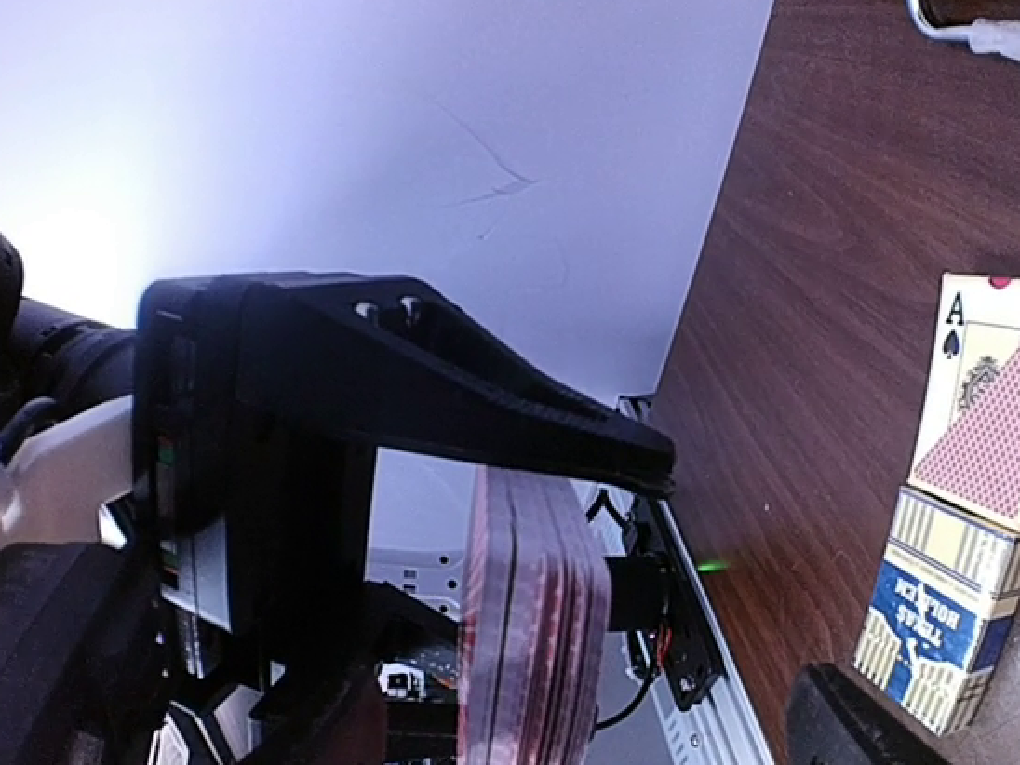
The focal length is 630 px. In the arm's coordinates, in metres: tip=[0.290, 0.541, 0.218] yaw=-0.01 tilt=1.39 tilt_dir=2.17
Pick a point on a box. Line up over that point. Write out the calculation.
Box: at (953, 568)
Spot straight below the gripper: (587, 708)
Gap right in the picture ≈ -0.069 m (measured in the arm's xy plane; from this camera angle, the point appears right of the landing spot)
Gap up in the picture ≈ 0.037 m
Picture right, in the arm's axes = (cos(yaw), sin(yaw)) = (cos(-0.01), sin(-0.01)) = (1.000, -0.010)
Picture up, in the arm's axes = (-sin(yaw), cos(yaw)) = (0.010, 1.000)
Move = gap right × picture right + gap up × picture up = -0.069 × (1.000, -0.010) + 0.037 × (0.010, 1.000) = (-0.069, 0.038) m
New position = tip + move = (0.290, 0.541) + (-0.069, 0.038) = (0.221, 0.579) m
Distance to move = √((-0.069)² + 0.038²) = 0.079 m
Already lined up (within 0.02 m)? 0.079 ≥ 0.02, so no
